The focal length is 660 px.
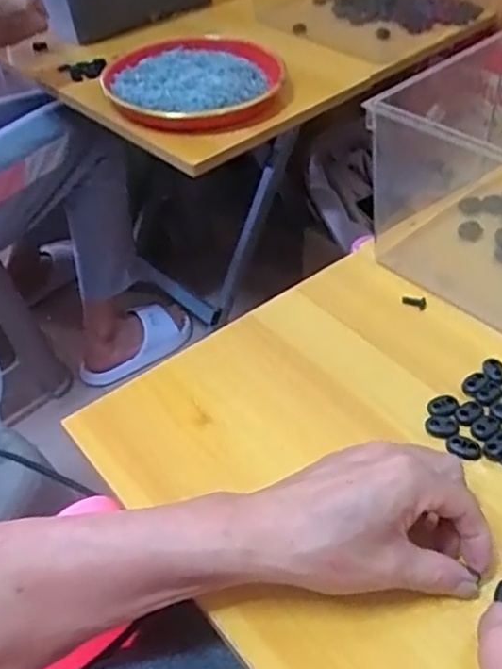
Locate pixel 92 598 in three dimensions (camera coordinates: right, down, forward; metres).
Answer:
(-0.079, 0.131, 0.324)

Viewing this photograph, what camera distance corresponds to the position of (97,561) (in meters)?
0.324

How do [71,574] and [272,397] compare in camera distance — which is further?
[272,397]

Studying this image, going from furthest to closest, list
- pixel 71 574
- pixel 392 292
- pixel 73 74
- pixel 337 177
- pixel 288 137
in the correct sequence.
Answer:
pixel 337 177
pixel 288 137
pixel 73 74
pixel 392 292
pixel 71 574

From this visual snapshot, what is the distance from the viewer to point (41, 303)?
137.9 centimetres

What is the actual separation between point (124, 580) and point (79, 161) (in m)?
0.797

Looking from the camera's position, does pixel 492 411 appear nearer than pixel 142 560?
No

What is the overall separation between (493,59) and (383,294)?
0.602m

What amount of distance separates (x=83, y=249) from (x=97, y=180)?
1.017 ft

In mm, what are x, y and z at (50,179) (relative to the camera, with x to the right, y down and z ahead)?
(-296, -228, 976)

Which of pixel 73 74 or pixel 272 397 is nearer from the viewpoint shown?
pixel 272 397

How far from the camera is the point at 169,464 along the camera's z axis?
0.444 m

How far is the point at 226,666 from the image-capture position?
0.371 metres

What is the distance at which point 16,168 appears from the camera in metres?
0.890

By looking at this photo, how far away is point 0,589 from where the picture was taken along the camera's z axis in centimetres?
31.7

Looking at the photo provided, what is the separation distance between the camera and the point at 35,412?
1.143 meters

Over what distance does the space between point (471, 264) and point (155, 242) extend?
3.375ft

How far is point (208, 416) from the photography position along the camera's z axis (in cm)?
45.9

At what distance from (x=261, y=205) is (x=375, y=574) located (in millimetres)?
858

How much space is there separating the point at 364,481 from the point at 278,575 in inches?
2.51

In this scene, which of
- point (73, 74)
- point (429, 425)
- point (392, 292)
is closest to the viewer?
point (429, 425)

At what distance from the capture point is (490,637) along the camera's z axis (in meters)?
0.290

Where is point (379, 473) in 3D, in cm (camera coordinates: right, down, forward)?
(6.6, 7.1, 33.3)
